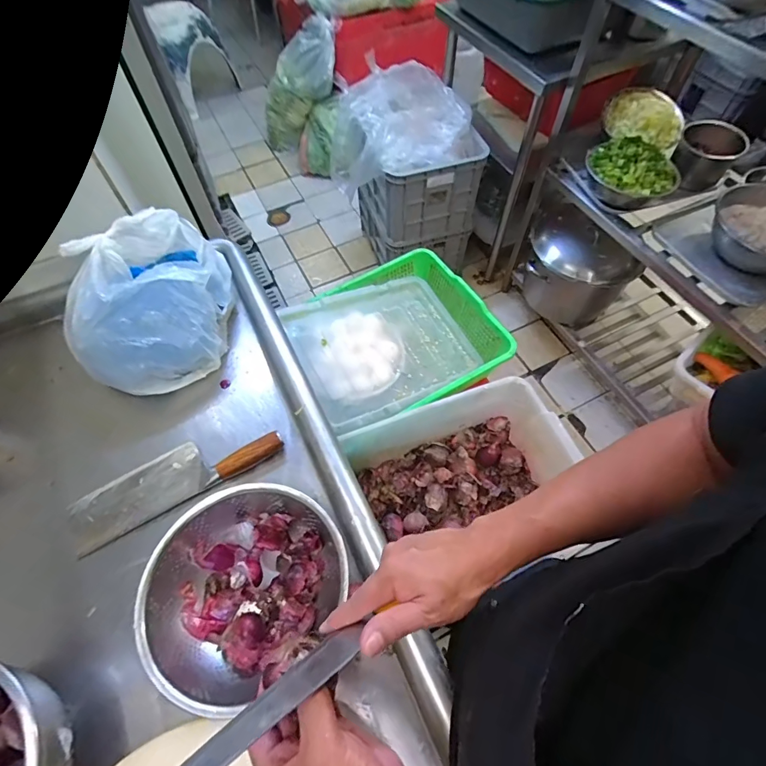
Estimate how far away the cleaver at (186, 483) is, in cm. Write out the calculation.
Edges: (72, 540), (277, 432)
Real size: about 33.8 cm
Apparent size = sqrt((277 - 72)^2 + (540 - 432)^2) = 232 px
Focal length: about 420 px
Depth = focal length * real size / apparent size = 420 * 33.8 / 232 = 61.2 cm
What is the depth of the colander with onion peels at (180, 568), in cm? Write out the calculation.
Edges: (315, 500), (149, 680)
Real size: about 29.8 cm
Apparent size = sqrt((315 - 149)^2 + (680 - 500)^2) = 245 px
Depth = focal length * real size / apparent size = 420 * 29.8 / 245 = 51.1 cm
